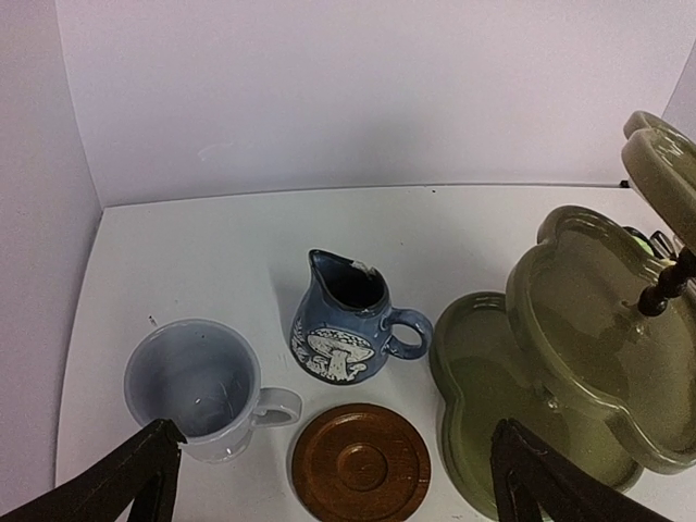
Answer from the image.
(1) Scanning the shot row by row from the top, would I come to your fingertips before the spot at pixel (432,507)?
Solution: yes
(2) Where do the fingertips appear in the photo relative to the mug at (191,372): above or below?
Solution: below
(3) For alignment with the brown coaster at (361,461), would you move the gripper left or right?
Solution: right
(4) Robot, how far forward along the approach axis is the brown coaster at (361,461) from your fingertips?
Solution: approx. 106 mm
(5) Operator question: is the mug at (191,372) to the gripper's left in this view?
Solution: yes
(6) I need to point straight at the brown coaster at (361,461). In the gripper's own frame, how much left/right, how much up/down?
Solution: right by 19 mm and down by 172 mm
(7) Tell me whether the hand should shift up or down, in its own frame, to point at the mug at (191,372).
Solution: down
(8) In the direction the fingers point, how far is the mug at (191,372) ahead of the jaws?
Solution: approx. 127 mm
